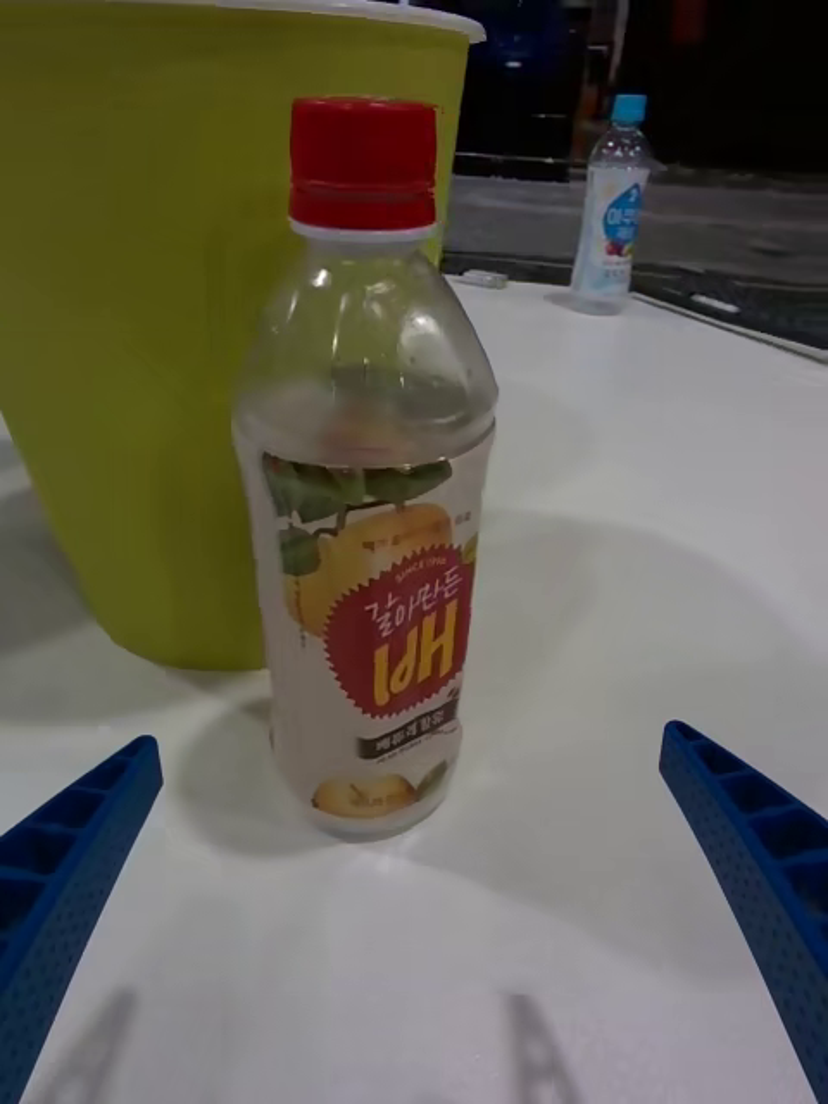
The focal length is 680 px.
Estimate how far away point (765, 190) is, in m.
4.400
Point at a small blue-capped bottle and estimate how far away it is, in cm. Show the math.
Position in the image: (609, 204)
Endpoints: (586, 197), (640, 209)
Apparent span = √((640 − 586)² + (209 − 197)²) = 55 px
Actual span ≈ 5.6 cm
Distance = focal length × actual span ÷ apparent span = 680 × 5.6 ÷ 55 = 69.2 cm
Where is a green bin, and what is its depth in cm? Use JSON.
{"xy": [154, 328], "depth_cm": 19.5}
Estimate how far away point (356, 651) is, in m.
0.179
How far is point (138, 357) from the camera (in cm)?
20.1
